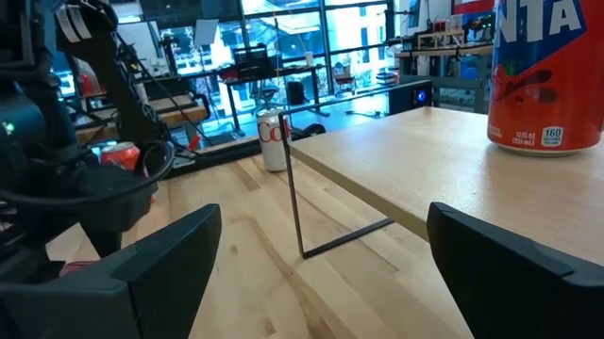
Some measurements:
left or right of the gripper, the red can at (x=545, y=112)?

right

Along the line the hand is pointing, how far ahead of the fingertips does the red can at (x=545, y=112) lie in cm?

10.8cm

